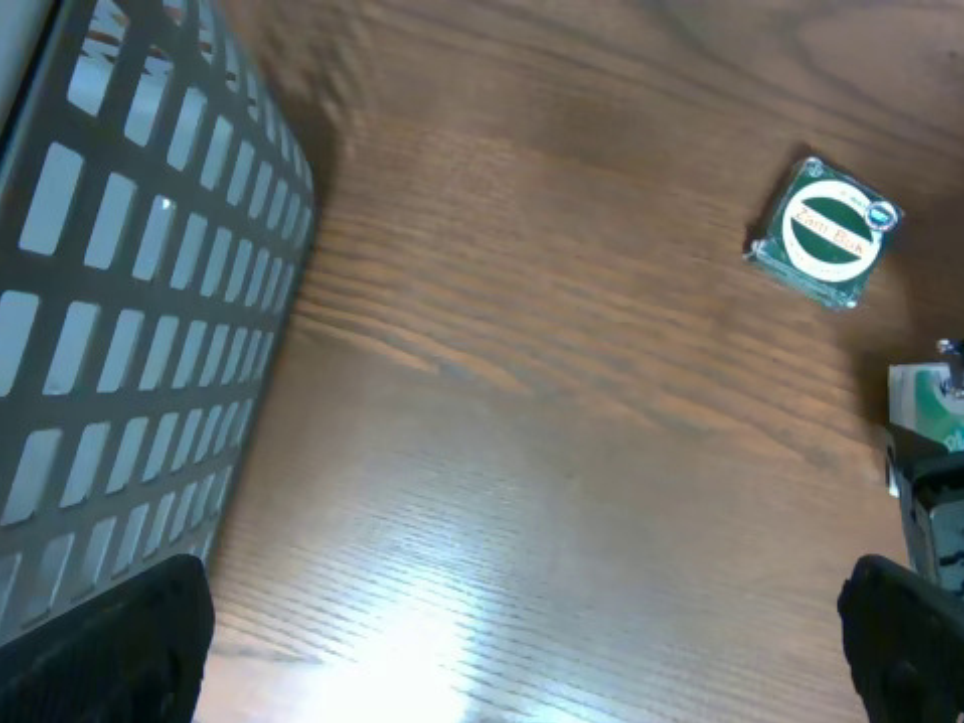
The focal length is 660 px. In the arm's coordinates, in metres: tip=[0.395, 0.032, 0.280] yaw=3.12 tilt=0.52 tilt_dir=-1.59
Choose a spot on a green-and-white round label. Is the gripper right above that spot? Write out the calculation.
Green-and-white round label: pixel (834, 218)
Where the gripper would land: (519, 454)
Error right in the picture: about 0.172 m
Error up in the picture: about 0.134 m
Picture right, in the arm's axes = (cos(yaw), sin(yaw)) = (cos(3.12), sin(3.12)) = (-1.000, 0.022)
Picture up, in the arm's axes = (-sin(yaw), cos(yaw)) = (-0.022, -1.000)
Move = error right * picture right + error up * picture up = 0.172 * (-1.000, 0.022) + 0.134 * (-0.022, -1.000) = (-0.175, -0.130) m
New position = tip + move = (0.395, 0.032) + (-0.175, -0.130) = (0.220, -0.098) m
Length of the move = sqrt((-0.175)^2 + (-0.130)^2) = 0.218 m
Lined up (within 0.02 m)? 0.218 >= 0.02, so no
